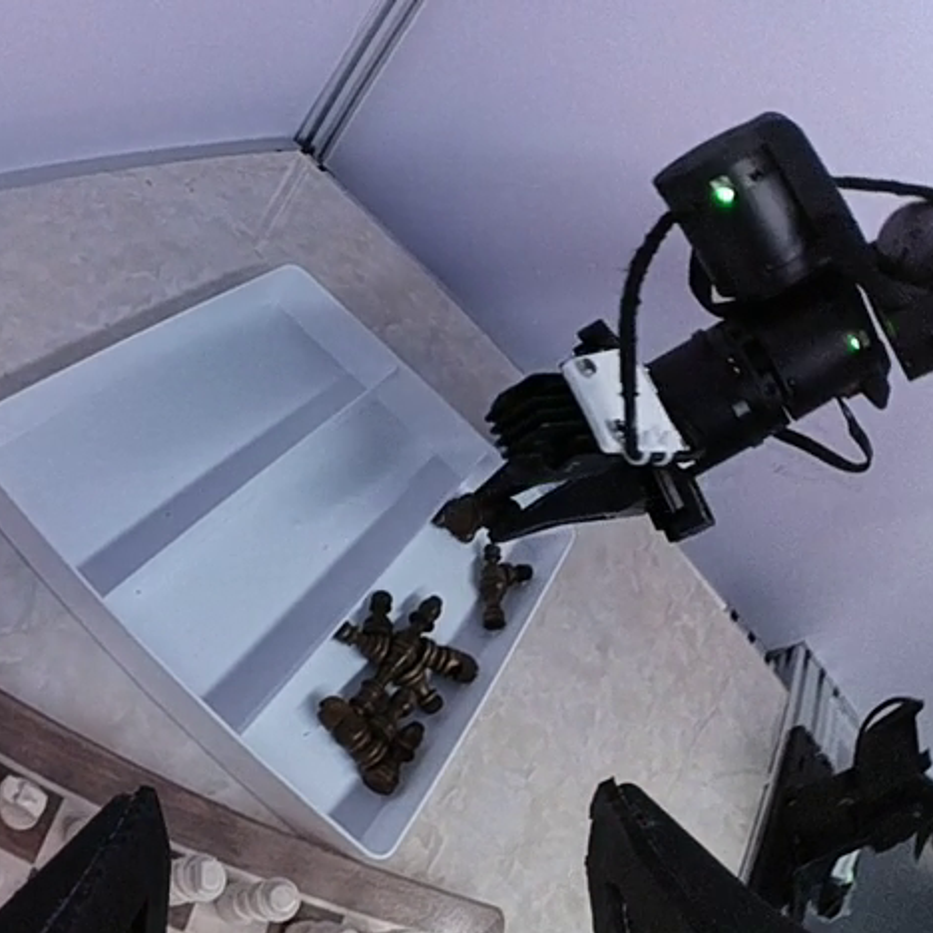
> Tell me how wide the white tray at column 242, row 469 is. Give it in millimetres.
Approx. 270mm
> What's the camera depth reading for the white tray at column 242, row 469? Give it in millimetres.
Approx. 390mm
